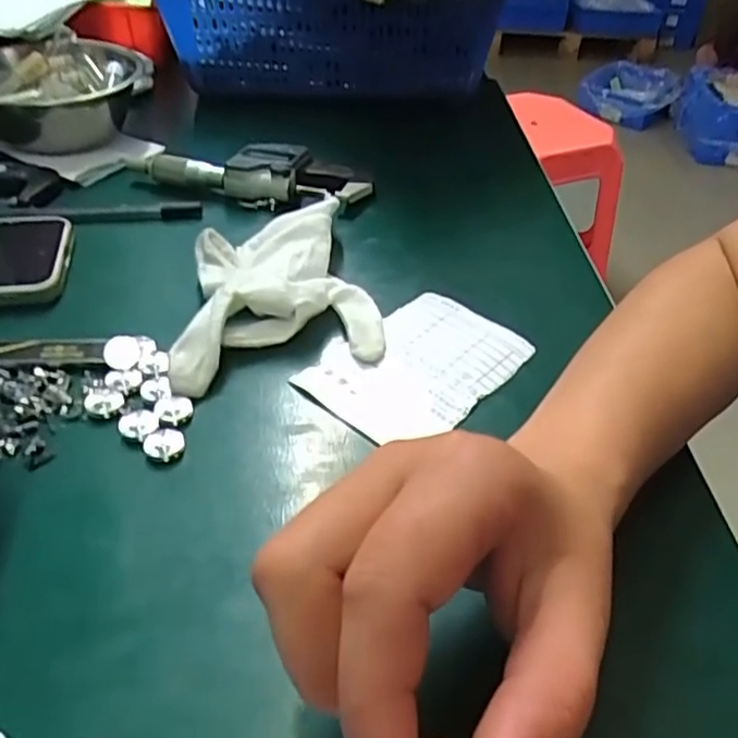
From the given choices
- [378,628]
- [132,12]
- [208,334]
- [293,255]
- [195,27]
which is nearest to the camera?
[378,628]

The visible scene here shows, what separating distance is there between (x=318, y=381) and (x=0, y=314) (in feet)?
0.56

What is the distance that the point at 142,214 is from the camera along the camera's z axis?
43.6cm

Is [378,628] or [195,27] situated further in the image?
[195,27]

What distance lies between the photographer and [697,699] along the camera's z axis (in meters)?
0.21

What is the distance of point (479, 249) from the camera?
0.41 m

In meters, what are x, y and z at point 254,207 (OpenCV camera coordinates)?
(-0.074, -0.106, 0.444)

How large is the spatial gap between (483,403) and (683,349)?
92mm

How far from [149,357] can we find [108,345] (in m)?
0.02

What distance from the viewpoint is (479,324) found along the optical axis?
1.136 feet

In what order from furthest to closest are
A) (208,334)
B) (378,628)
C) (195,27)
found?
(195,27) → (208,334) → (378,628)

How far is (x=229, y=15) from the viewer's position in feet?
1.69

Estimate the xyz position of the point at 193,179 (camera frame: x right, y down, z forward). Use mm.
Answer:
(-115, -125, 453)

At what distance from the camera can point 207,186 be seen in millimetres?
453

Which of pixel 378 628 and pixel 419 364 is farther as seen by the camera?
pixel 419 364

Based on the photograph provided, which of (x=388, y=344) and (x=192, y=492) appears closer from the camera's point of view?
(x=192, y=492)

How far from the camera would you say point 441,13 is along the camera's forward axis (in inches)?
19.09

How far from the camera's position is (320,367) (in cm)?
32.6

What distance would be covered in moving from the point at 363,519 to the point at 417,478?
1.5 centimetres

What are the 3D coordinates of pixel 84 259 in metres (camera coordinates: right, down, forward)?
(-0.161, -0.062, 0.395)

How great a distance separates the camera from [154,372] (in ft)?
1.05

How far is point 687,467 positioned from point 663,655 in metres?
0.07
